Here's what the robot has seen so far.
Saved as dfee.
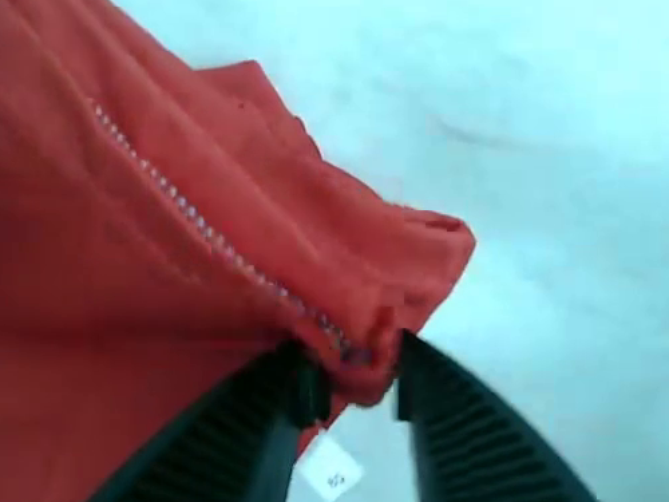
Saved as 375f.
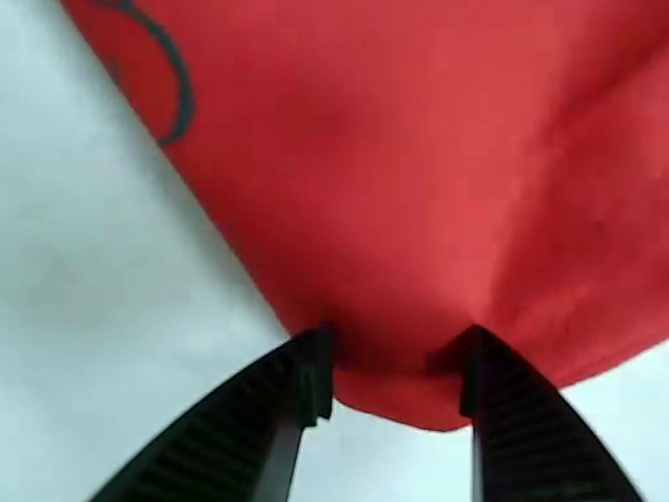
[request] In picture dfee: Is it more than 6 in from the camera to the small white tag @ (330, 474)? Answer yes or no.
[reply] Yes
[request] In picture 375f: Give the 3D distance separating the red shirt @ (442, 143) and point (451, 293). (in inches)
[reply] 1.3 in
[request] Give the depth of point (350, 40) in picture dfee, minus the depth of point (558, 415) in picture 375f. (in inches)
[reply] 2.1 in
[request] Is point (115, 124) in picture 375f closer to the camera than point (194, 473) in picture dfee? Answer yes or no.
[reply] No
